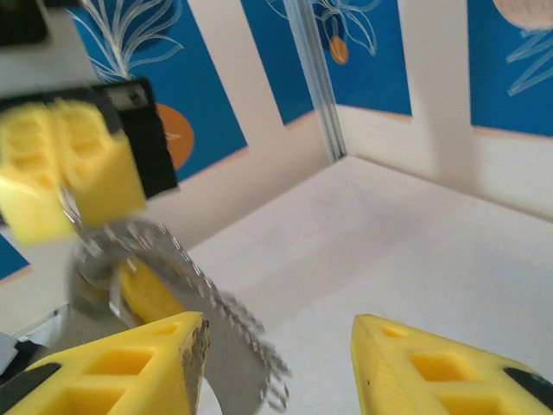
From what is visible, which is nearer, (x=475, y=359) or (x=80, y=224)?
(x=475, y=359)

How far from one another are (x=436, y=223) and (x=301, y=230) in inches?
9.98

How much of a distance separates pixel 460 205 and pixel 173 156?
59.0 cm

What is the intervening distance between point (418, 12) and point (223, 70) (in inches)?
15.82

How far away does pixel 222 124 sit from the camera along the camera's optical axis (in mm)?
786

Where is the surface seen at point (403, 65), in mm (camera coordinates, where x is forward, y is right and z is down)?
(620, 237, -261)

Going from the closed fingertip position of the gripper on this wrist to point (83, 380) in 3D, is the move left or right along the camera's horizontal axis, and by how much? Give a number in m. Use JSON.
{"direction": "left", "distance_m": 0.035}

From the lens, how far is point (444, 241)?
0.548m

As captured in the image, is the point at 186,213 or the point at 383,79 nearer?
the point at 383,79

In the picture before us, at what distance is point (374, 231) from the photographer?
626mm

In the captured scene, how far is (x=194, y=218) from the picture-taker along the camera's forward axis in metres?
0.831

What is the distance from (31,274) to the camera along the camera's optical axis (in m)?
0.701

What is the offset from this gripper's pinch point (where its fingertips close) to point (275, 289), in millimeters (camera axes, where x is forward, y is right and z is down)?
(494, -1, 108)

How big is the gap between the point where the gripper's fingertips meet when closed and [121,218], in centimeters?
7.5

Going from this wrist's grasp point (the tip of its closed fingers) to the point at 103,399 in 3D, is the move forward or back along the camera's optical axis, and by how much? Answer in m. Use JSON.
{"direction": "back", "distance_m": 0.034}

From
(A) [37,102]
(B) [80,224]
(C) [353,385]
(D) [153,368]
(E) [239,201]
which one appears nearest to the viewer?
(D) [153,368]

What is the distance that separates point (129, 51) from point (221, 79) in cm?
19.2

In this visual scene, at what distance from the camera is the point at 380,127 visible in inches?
30.21

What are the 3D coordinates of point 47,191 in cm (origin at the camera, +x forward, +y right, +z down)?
(11.1, -7.5, -0.5)

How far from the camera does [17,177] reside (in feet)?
0.372

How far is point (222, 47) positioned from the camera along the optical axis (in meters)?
0.730

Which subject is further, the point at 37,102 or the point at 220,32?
the point at 220,32

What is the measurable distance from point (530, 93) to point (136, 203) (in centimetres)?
54.1

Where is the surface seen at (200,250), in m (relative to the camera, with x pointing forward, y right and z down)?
(0.766, -0.169, 0.096)

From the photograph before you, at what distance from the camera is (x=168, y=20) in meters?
0.664

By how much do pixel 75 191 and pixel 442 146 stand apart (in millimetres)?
659

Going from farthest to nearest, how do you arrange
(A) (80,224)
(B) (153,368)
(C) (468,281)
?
(C) (468,281), (A) (80,224), (B) (153,368)
